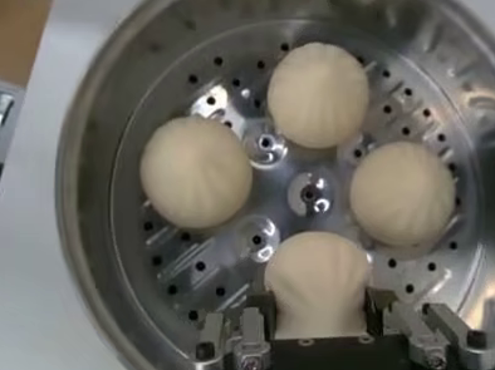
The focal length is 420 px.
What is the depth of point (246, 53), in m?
0.32
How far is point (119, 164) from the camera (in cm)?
29.2
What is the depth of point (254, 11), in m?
0.31
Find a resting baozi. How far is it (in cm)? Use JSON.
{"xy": [194, 172], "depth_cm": 26.2}
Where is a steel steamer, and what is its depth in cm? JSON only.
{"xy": [101, 118], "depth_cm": 25.4}
